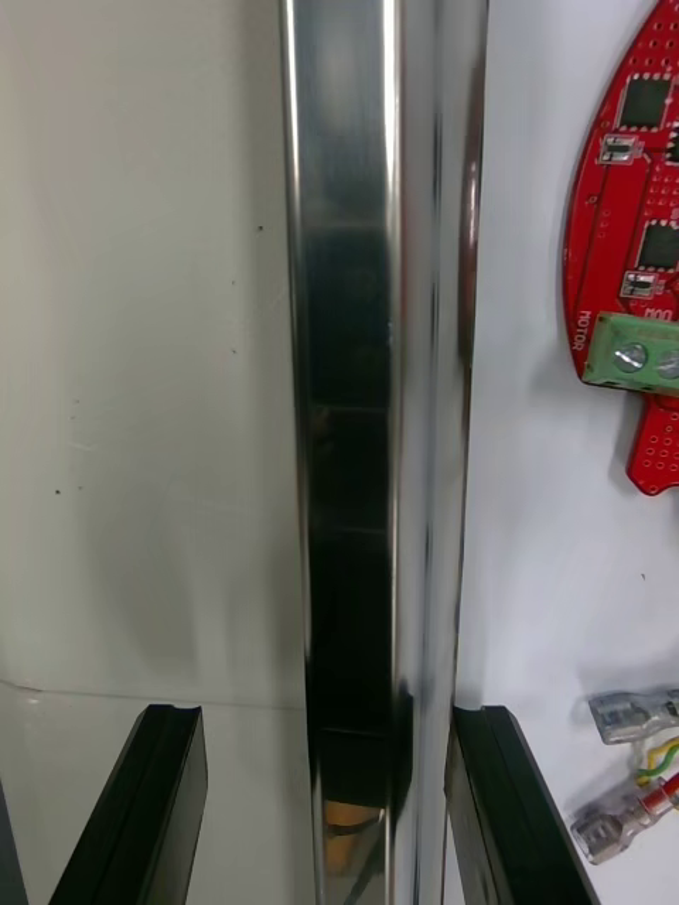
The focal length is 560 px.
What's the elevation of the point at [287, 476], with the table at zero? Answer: roughly 0.0 cm
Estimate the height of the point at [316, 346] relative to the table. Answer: roughly 3.2 cm
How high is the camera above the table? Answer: roughly 9.2 cm
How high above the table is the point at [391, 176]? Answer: roughly 3.2 cm
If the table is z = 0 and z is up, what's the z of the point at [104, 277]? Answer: roughly 0.0 cm
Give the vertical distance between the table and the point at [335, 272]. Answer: roughly 3.2 cm
